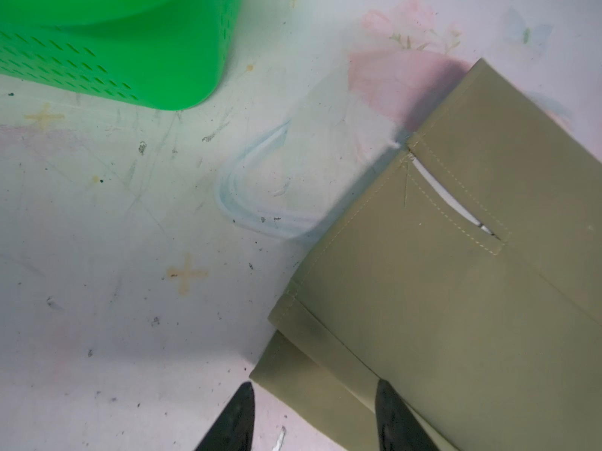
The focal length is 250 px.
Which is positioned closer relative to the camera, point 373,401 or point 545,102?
point 373,401

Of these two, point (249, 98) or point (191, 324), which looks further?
point (249, 98)

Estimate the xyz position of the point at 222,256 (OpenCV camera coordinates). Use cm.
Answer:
(-4.7, 1.8, 15.8)

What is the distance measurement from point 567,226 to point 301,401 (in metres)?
0.203

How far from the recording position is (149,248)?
6.22 inches

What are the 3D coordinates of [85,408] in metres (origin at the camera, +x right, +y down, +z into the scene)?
(-0.116, 0.093, 0.139)

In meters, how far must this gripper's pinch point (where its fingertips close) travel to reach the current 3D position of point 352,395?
0.064

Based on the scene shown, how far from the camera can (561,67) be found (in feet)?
0.652

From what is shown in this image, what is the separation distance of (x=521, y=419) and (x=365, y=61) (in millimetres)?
243

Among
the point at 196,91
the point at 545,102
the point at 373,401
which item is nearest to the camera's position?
the point at 373,401

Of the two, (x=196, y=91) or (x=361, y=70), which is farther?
(x=361, y=70)

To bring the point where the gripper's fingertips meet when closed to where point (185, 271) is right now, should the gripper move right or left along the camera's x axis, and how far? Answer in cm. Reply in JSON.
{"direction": "left", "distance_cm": 7.5}

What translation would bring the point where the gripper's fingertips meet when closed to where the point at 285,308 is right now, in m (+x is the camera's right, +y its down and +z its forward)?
(-0.015, -0.008, 0.056)

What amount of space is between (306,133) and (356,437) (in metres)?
0.178

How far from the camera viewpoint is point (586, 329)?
146mm

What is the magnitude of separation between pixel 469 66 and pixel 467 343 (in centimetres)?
19.2

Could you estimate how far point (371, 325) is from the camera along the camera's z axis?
0.481 ft

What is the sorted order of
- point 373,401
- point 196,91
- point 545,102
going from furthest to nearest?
point 545,102, point 196,91, point 373,401

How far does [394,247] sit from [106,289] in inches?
6.82

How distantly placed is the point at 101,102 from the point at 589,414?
0.356 metres

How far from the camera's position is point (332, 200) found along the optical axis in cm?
16.7

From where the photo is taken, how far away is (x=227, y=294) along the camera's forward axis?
0.153 m

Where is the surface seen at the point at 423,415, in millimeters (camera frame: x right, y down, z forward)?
(71, 102, 136)

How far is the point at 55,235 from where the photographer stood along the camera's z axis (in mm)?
158

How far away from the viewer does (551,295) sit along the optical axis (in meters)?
0.150

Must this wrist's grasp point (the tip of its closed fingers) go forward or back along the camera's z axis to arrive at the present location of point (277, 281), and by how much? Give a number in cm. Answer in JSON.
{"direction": "forward", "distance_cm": 6.3}

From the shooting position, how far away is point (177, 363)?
5.70 inches
